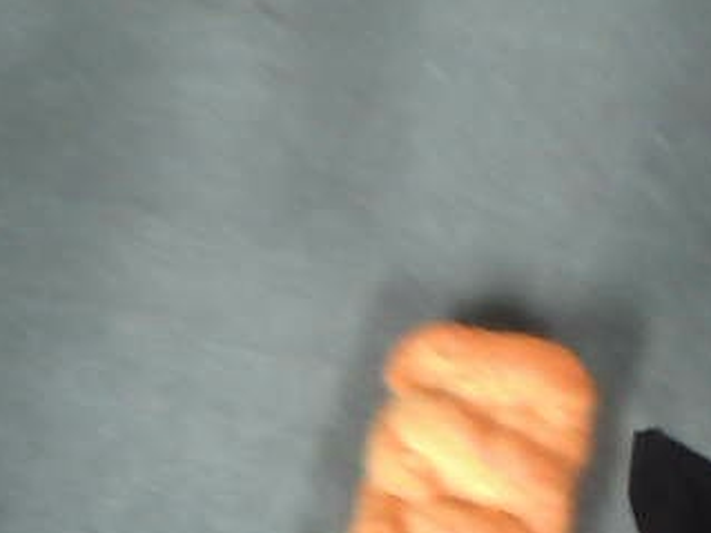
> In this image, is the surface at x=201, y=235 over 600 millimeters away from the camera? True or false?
False
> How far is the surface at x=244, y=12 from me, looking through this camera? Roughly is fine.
Estimated at 352 millimeters.
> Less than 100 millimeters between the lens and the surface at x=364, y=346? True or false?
False
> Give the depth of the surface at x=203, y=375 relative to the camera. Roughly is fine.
Around 331 millimeters.
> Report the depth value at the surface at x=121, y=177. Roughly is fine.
Its depth is about 353 millimeters.
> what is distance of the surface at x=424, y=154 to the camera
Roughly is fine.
About 326 millimeters.
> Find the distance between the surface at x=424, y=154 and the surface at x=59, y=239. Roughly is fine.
Roughly 135 millimeters in a straight line.
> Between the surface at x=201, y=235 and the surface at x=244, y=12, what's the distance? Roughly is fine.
~82 millimeters
